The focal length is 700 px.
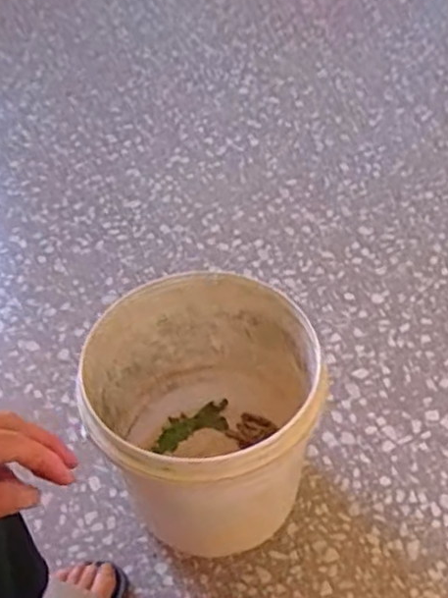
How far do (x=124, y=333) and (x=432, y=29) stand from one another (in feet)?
4.376

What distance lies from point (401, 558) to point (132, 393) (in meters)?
0.403

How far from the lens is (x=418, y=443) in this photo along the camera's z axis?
975mm

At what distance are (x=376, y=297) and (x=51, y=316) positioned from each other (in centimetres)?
54.8

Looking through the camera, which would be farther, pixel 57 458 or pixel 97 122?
pixel 97 122

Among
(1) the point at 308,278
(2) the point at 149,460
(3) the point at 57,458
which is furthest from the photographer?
(1) the point at 308,278

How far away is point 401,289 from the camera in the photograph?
1179 mm

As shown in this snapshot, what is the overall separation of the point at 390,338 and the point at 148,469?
0.562 metres

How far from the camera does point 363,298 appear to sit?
1174 mm

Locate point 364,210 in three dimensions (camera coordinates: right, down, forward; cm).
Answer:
(26.0, -16.2, 131.1)

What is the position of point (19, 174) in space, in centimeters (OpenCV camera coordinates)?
(-41.2, -24.8, 141.6)

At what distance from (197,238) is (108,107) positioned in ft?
1.562

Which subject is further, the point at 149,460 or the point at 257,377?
the point at 257,377

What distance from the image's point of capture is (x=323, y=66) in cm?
166.0

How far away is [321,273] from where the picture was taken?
1.214 meters

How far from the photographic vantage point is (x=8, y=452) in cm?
41.5

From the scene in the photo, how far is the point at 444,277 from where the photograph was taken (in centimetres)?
119.5

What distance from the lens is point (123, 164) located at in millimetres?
1431

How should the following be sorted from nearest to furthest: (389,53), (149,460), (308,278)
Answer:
1. (149,460)
2. (308,278)
3. (389,53)

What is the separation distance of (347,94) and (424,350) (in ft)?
2.365

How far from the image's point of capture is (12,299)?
46.81 inches

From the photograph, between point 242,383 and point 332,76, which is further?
point 332,76

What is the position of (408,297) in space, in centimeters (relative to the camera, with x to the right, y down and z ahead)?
(30.8, -0.2, 116.9)
